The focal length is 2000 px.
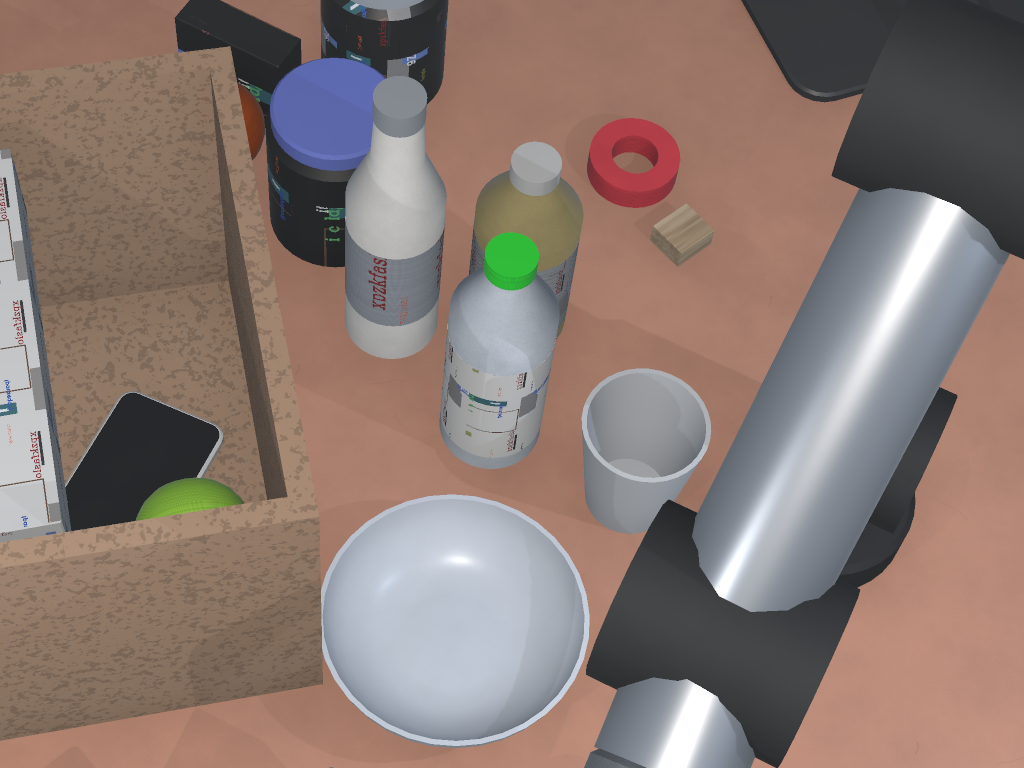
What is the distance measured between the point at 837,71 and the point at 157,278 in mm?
504

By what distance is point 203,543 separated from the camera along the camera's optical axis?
982mm

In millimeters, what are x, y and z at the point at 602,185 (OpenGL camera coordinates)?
(61, 134, -1356)

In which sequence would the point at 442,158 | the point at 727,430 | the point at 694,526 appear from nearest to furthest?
the point at 694,526, the point at 727,430, the point at 442,158

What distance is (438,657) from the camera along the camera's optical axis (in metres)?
1.183

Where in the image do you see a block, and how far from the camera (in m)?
[682, 235], 1.334 m

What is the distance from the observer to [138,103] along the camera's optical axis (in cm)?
113.2

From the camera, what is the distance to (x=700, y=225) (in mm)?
1340

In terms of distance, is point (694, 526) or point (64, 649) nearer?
point (694, 526)

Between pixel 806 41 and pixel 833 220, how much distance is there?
0.490 feet

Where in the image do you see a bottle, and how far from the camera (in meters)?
(394, 229), 1.166 meters

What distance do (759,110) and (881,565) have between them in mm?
366

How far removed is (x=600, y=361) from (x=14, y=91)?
41.3 centimetres

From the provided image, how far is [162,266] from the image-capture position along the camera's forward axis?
127.6cm

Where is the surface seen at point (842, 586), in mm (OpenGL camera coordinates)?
(148, -91, -895)

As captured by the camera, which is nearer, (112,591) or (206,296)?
(112,591)

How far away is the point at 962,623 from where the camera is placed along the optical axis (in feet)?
4.014

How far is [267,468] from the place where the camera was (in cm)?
116.0

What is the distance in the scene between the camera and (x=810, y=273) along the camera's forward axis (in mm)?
1346
